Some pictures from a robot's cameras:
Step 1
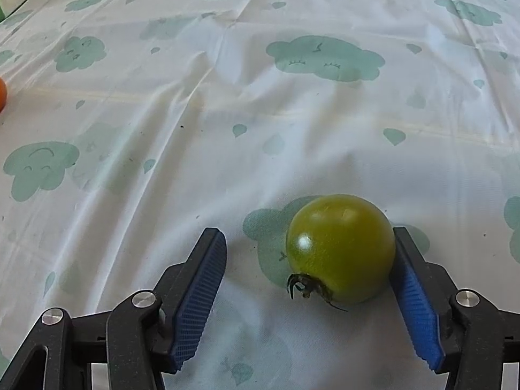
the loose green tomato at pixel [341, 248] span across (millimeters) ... 37
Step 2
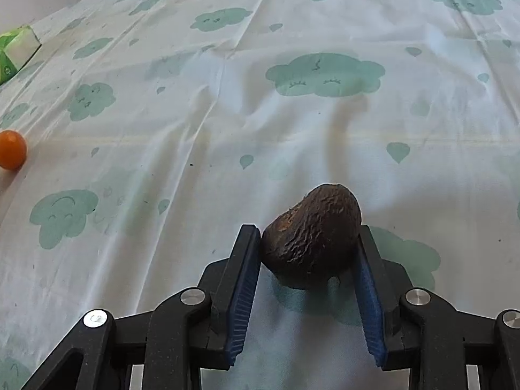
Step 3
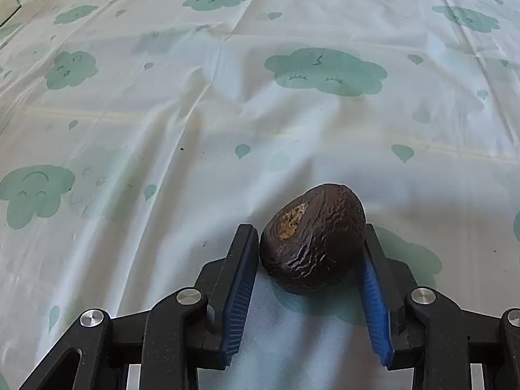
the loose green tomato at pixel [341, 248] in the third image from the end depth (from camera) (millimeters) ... 97
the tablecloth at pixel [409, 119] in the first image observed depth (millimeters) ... 168
